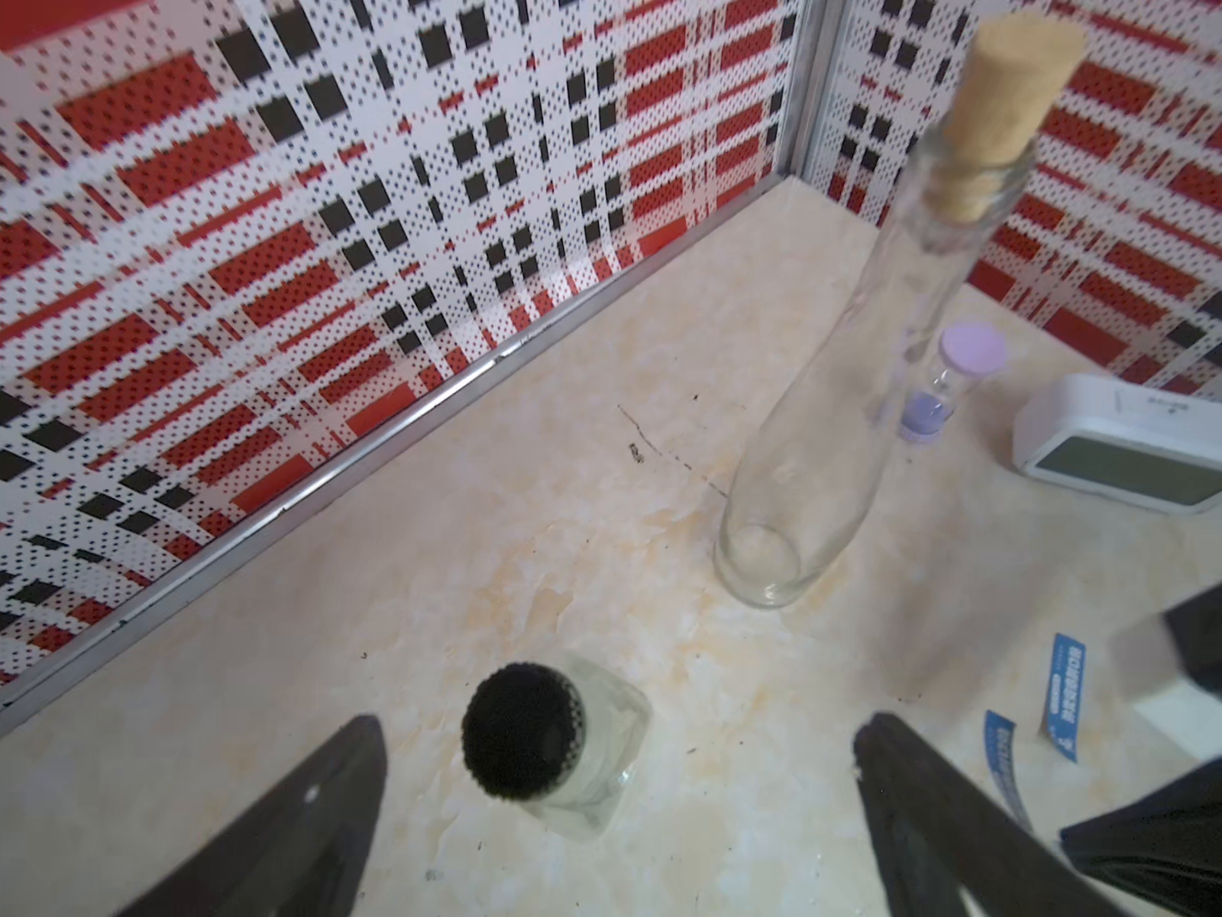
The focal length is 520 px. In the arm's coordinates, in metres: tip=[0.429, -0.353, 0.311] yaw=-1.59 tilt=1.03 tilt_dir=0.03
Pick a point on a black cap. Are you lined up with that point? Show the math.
Black cap: at (522, 739)
Going straight down, the gripper lands at: (657, 781)
Error right in the picture ≈ -0.025 m
Error up in the picture ≈ 0.004 m
Picture right, in the arm's axes = (cos(yaw), sin(yaw)) = (cos(-1.59), sin(-1.59)) = (-0.019, -1.000)
Picture up, in the arm's axes = (-sin(yaw), cos(yaw)) = (1.000, -0.019)
Move = error right × picture right + error up × picture up = -0.025 × (-0.019, -1.000) + 0.004 × (1.000, -0.019) = (0.004, 0.025) m
New position = tip + move = (0.429, -0.353) + (0.004, 0.025) = (0.433, -0.328) m
Length of the move = √(0.004² + 0.025²) = 0.025 m
Lined up (within 0.02 m)? 0.025 ≥ 0.02, so no
